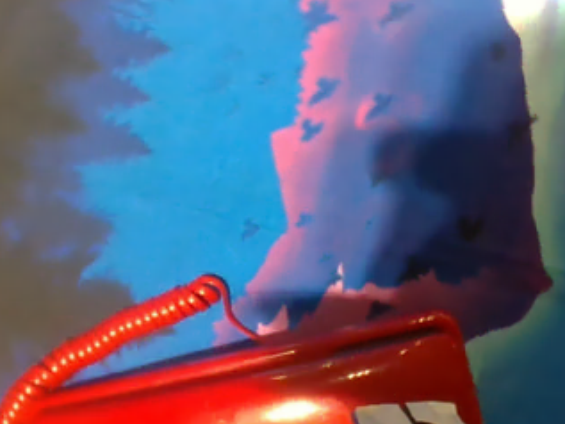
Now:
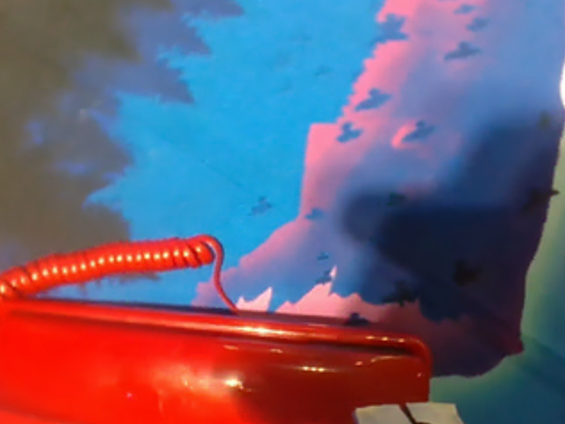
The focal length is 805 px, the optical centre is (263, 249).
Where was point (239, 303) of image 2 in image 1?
[259, 330]
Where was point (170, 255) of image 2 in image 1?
[176, 306]
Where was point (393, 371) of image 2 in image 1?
[425, 353]
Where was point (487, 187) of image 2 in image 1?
[464, 137]
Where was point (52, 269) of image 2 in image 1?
[69, 356]
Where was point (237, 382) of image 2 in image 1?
[276, 413]
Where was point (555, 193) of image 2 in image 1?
[534, 119]
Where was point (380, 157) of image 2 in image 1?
[349, 143]
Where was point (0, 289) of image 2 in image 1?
[27, 391]
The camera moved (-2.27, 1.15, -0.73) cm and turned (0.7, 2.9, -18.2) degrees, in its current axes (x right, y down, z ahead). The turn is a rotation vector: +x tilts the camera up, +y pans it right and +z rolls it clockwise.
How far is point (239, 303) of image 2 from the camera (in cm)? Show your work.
In image 1: (259, 330)
Lens distortion: small
Without the rotation = (259, 330) rotated by (-0.7, -2.9, 18.2) degrees = (192, 328)
Parallax in x = 192 - 239 = -47 px
Pixels from centre = 192 - 263 = -71 px
Depth = (focal length * move right - pixels from centre * move ahead) / parallax = (805 * (-2.27) - (-71) * (-0.73)) / (-47) = (-1827.35 - 51.83) / (-47) = -1879.18 / (-47) = 40.0 cm
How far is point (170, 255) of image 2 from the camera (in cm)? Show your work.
In image 1: (176, 306)
Lens distortion: small
Without the rotation = (176, 306) rotated by (-0.7, -2.9, 18.2) degrees = (120, 279)
Parallax in x = 120 - 170 = -50 px
Pixels from centre = 120 - 263 = -143 px
Depth = (focal length * move right - pixels from centre * move ahead) / parallax = (805 * (-2.27) - (-143) * (-0.73)) / (-50) = (-1827.35 - 104.39) / (-50) = -1931.74 / (-50) = 38.6 cm
